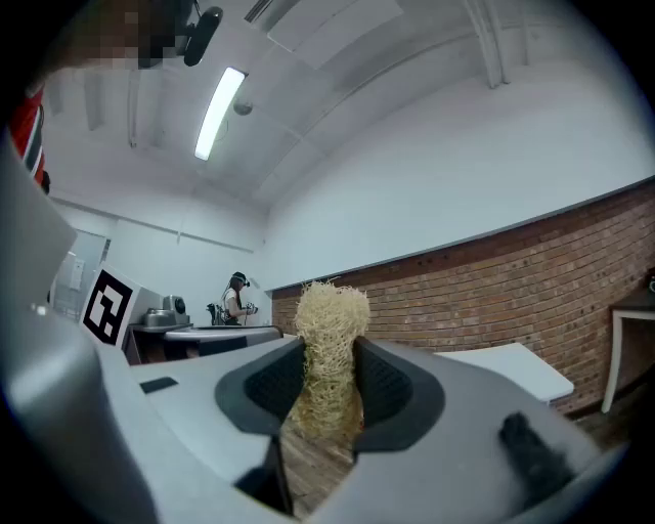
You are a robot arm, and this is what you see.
(1) How far is the sponge at pixel (330, 329) from me, looking through this camera?
A) 0.17 metres B) 0.10 metres C) 0.29 metres
Solution: B)
(2) Give me the range from the camera to the spot at pixel (287, 265).
A) 2.14 metres B) 1.29 metres
Solution: A)
(3) Is it more than 0.7 metres from the camera to the spot at pixel (337, 138)?
A) Yes B) No
Solution: A)
(4) Estimate depth: the spot at pixel (305, 202).
A) 3.83 metres B) 2.14 metres
Solution: B)
(5) Is the distance from the camera to the spot at pixel (233, 186) greater than the distance to the spot at pixel (440, 227)?
A) No B) Yes
Solution: B)
